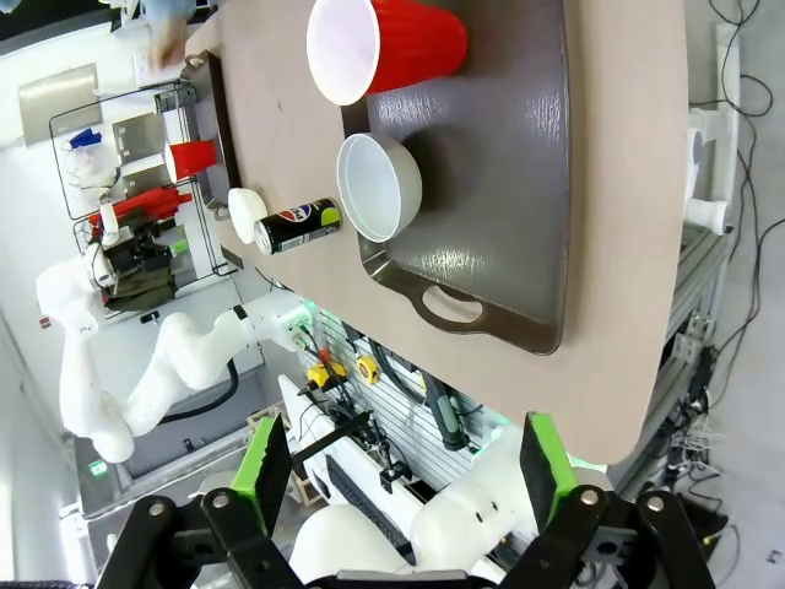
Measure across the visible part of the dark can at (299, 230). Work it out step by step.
Actual size: about 4.9 cm
Endpoints: (292, 209), (303, 243)
Apparent size = sqrt((303 - 292)^2 + (243 - 209)^2) = 36 px
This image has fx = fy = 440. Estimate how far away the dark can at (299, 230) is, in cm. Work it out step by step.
Depth = focal length * actual size / apparent size = 440 * 4.9 / 36 = 59.9 cm
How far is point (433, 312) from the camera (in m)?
0.478
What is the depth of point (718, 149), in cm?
77.5
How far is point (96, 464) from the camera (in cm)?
365.6
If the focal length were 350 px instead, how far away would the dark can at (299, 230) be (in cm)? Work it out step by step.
Depth = focal length * actual size / apparent size = 350 * 4.9 / 36 = 47.6 cm
